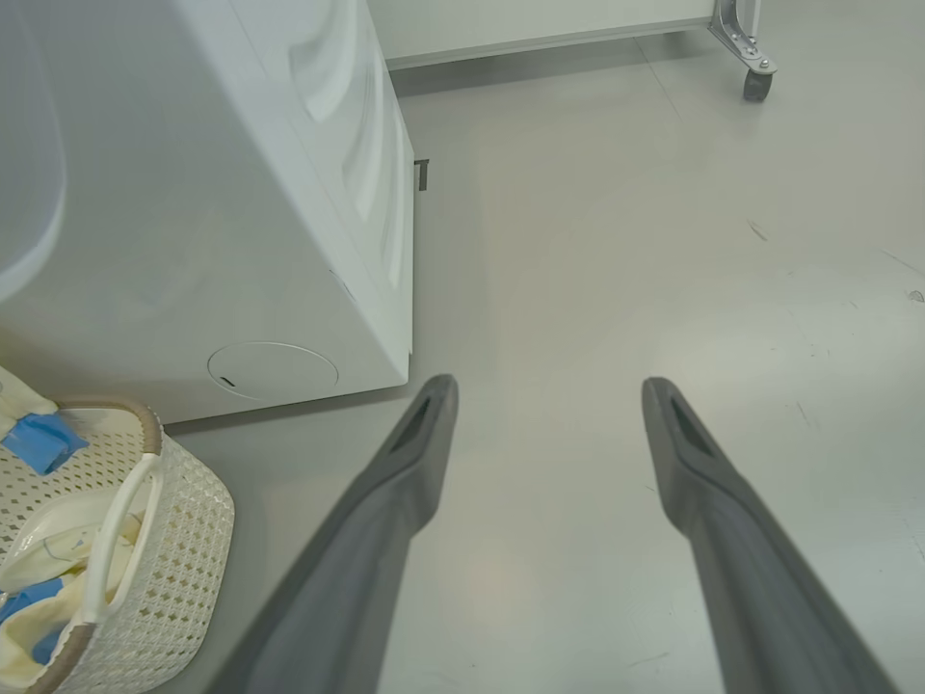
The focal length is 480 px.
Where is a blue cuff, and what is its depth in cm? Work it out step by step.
Position in the image: (40, 441)
Edges: (19, 419), (64, 462)
Apparent span = sqrt((64 - 19)^2 + (462 - 419)^2) = 62 px
Physical span: about 4.1 cm
Distance = focal length * physical span / apparent span = 480 * 4.1 / 62 = 31.7 cm
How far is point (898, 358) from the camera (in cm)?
44.9
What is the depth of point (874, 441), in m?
0.41
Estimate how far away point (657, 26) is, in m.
0.76
